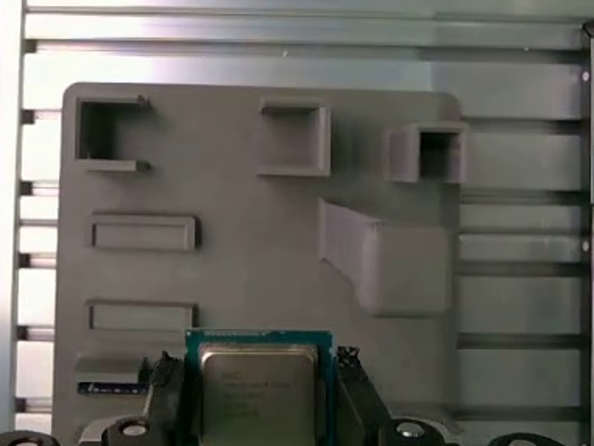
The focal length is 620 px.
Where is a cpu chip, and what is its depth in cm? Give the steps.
Position in the image: (261, 401)
Edge pixels: (200, 407), (319, 409)
Apparent size = √((319 - 200)² + (409 - 407)²) = 119 px
Actual size ≈ 2.9 cm
Depth = focal length · actual size / apparent size = 620 · 2.9 / 119 = 15.1 cm
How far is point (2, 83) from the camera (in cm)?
34.5
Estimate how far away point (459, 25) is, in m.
0.35
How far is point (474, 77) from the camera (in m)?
0.34
